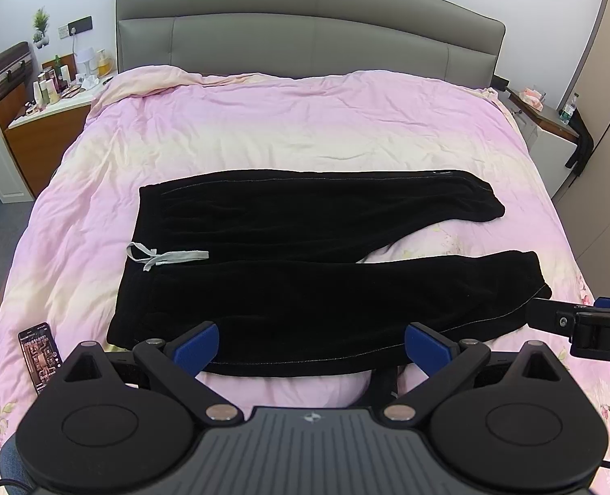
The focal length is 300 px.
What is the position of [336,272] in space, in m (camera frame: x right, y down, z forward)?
(0.055, 0.043, 0.524)

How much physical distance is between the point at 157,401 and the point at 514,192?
3.354 feet

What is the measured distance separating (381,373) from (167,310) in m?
0.374

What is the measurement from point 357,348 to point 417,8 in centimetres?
138.5

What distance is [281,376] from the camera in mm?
441

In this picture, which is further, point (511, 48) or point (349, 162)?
point (511, 48)

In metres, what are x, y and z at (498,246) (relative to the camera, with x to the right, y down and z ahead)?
(0.482, -0.006, 0.642)

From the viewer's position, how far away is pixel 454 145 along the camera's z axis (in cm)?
85.9

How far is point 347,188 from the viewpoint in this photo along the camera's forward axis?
69.0 cm

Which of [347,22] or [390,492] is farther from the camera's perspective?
[347,22]

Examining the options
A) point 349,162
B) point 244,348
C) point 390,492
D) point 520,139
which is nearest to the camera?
point 390,492

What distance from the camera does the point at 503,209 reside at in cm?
71.2

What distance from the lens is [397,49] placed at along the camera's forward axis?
1086mm

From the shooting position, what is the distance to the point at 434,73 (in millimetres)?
1142

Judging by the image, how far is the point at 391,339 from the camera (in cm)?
48.2

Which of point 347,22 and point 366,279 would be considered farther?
point 347,22

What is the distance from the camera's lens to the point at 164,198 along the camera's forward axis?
58.7cm

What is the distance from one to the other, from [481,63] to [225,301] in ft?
5.128

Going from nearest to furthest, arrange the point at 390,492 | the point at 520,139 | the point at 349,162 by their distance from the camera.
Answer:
the point at 390,492
the point at 349,162
the point at 520,139

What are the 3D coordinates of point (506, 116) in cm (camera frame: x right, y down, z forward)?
(86.0, -57.0, 99.8)

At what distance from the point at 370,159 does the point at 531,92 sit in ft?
3.917

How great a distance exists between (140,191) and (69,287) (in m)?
0.256

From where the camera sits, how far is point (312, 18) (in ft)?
3.351
